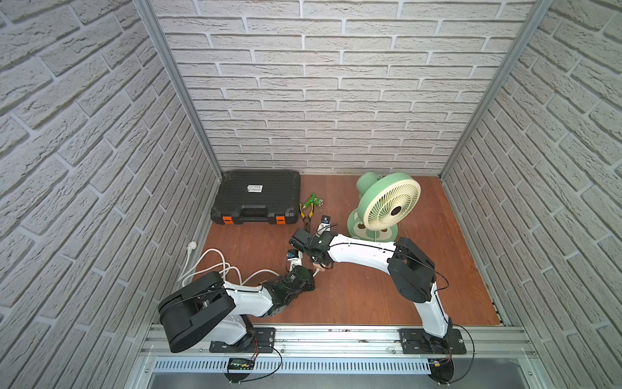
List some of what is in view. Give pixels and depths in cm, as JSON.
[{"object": "black plastic tool case", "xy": [247, 196], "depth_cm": 105.8}, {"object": "green spray nozzle", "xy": [313, 198], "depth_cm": 109.4}]
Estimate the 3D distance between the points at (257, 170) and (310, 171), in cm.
28.2
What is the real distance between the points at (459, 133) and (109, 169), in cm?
128.7
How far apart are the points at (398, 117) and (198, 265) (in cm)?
102.3
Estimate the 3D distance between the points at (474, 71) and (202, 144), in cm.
115.5
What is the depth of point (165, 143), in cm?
83.5
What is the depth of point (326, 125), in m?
1.04
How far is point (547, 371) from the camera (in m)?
0.70
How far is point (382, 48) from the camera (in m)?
0.80
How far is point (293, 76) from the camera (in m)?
0.88
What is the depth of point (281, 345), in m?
0.75
